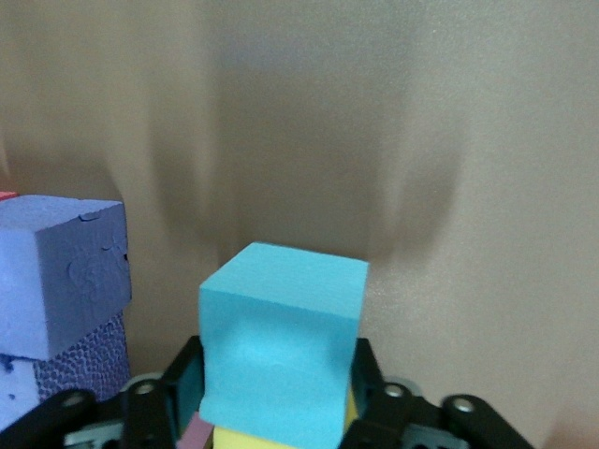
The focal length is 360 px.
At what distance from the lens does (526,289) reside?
6.80 inches

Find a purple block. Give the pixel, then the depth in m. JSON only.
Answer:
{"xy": [57, 282], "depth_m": 0.155}

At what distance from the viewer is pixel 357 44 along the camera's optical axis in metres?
0.156

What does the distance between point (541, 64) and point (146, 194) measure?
192 millimetres

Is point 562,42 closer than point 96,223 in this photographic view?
Yes

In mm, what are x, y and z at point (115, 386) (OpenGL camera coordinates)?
(-111, -94, -214)

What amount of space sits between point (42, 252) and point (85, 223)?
2.6 cm

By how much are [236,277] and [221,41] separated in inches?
4.23

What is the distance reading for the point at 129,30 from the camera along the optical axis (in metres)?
0.170

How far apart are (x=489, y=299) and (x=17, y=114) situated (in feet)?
0.858

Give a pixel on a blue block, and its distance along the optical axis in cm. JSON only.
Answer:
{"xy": [281, 345], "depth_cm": 13.0}

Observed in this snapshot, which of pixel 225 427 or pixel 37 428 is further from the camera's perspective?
pixel 225 427

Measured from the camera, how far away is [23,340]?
0.506 ft

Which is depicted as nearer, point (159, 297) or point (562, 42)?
point (562, 42)

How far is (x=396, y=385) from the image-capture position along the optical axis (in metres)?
0.117

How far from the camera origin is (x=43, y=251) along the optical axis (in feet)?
0.480

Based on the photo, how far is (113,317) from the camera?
20.7cm

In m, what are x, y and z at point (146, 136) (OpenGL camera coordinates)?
(-0.079, 0.047, -0.183)

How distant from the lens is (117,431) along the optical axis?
3.72 inches
